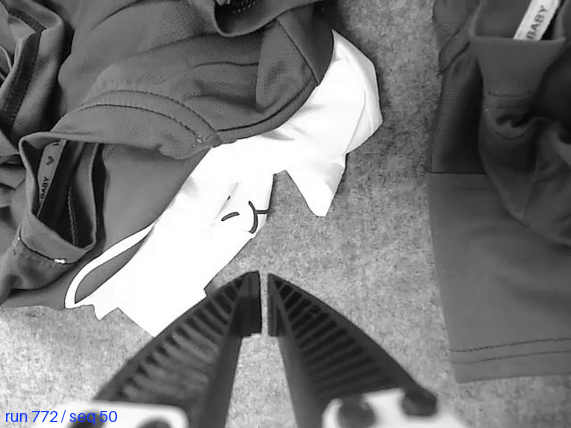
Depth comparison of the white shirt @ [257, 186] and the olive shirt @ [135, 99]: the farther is the white shirt.
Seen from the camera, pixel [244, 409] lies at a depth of twenty-four centimetres.
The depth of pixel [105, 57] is nineteen centimetres.
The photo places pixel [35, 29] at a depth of twenty-two centimetres.
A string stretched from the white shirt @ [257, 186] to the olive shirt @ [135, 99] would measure seven centimetres.
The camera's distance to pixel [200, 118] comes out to seventeen centimetres.
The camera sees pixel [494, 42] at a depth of fourteen centimetres.
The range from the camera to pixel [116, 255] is twenty centimetres.
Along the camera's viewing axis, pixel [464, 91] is eighteen centimetres out.
